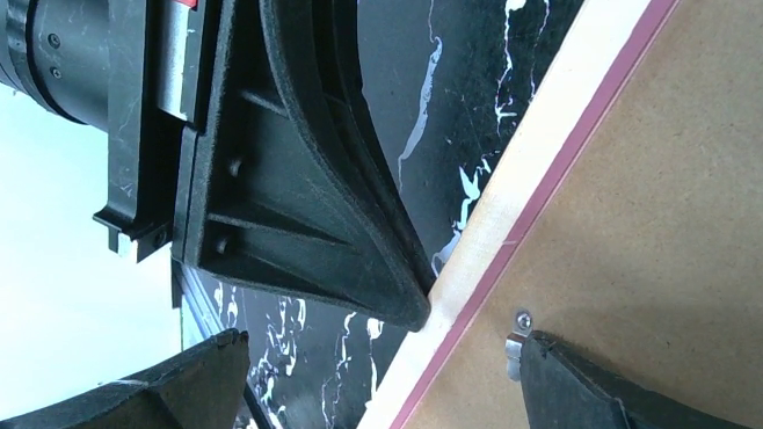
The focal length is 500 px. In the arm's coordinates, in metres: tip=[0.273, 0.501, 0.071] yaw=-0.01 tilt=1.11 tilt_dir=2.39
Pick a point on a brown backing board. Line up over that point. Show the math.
Brown backing board: at (704, 263)
Where the gripper would land: (473, 319)
Gap right in the image ≈ 0.069 m
Gap up in the image ≈ 0.030 m
Image right, in the arm's axes = (cos(yaw), sin(yaw)) = (cos(-0.01), sin(-0.01)) = (1.000, -0.010)
Image up, in the arm's axes = (-sin(yaw), cos(yaw)) = (0.010, 1.000)
Move = gap right × image right + gap up × image up = 0.069 × (1.000, -0.010) + 0.030 × (0.010, 1.000) = (0.069, 0.029) m
New position = tip + move = (0.273, 0.501) + (0.069, 0.029) = (0.342, 0.530) m
Distance to move = √(0.069² + 0.029²) = 0.075 m
Already lined up (within 0.02 m)? 0.075 ≥ 0.02, so no
